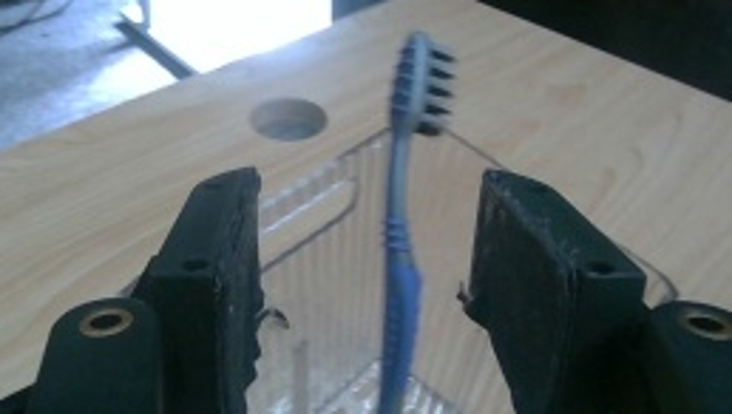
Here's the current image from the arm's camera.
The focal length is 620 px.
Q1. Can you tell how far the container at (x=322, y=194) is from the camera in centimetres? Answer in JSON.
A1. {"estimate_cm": 17.5}

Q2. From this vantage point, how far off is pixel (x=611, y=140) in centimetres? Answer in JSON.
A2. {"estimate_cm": 40.6}

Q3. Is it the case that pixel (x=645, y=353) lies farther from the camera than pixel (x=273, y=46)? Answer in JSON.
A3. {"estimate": false}

